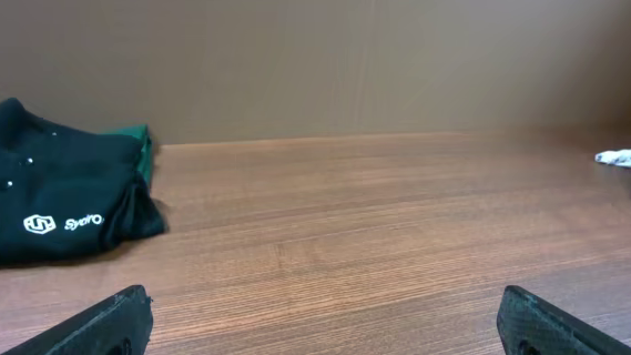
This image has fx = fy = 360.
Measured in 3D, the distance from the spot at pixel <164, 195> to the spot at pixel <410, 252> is 30 centimeters.
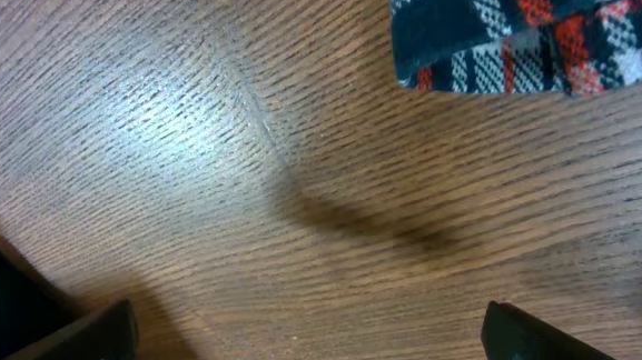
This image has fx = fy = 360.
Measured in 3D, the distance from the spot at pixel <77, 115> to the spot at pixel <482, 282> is 15 centimeters.
